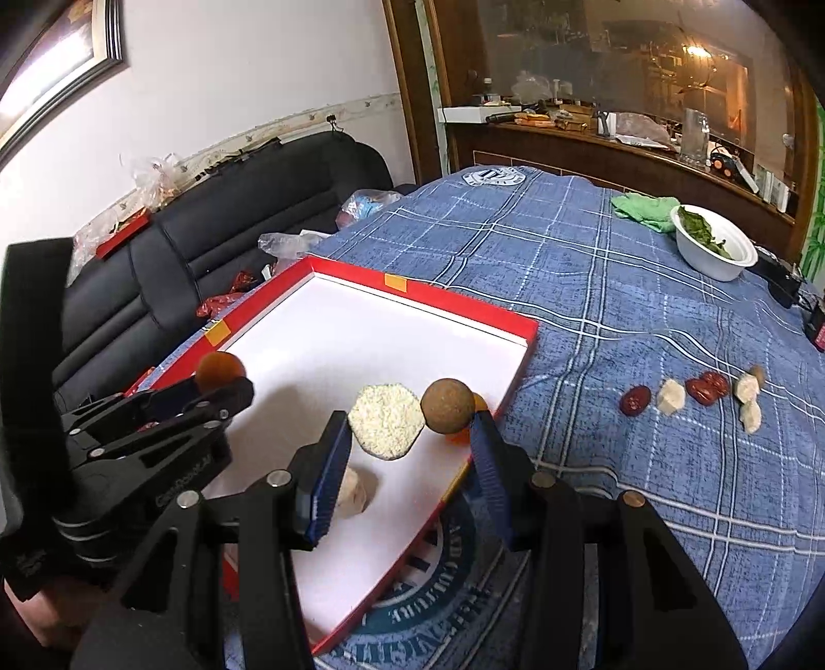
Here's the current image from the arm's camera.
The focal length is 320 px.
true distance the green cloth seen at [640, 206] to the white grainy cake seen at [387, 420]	55.1 cm.
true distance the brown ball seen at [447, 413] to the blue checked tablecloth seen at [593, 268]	29.2 cm.
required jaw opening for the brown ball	2.0 cm.
